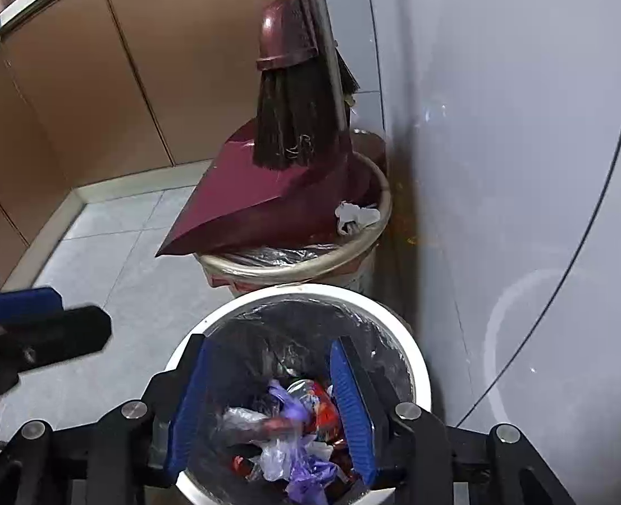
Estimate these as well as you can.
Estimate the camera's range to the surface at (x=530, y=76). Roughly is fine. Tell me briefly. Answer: Estimated at 11 cm.
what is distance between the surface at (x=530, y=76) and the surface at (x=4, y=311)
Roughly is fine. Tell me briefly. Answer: Straight line: 25 cm.
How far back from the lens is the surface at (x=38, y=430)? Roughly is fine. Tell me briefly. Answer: 5 cm.
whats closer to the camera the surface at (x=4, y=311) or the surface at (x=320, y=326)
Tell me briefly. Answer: The surface at (x=4, y=311) sits closer.
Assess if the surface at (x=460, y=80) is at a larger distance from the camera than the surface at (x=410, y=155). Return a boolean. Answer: False
